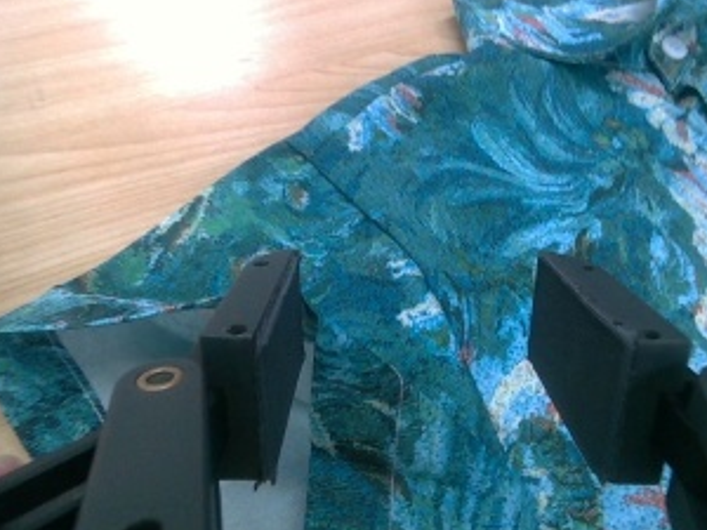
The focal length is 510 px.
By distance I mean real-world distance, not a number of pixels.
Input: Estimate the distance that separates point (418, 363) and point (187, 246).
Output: 83 mm.
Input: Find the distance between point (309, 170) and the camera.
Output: 184 mm.
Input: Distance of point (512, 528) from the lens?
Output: 127 mm.
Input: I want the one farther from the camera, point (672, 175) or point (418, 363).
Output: Point (672, 175).
